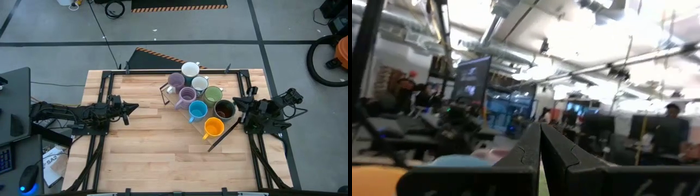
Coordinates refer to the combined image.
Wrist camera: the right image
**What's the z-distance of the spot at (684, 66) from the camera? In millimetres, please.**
I'd estimate 3613 millimetres.

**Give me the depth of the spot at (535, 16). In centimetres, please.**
It's 326.3 centimetres away.

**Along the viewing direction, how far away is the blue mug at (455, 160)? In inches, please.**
Roughly 10.5 inches.

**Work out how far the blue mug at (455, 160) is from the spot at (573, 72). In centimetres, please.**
About 485.8 centimetres, straight-line.

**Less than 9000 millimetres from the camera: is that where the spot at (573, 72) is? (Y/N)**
Y.

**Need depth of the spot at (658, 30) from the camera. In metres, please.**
It's about 2.608 metres away.

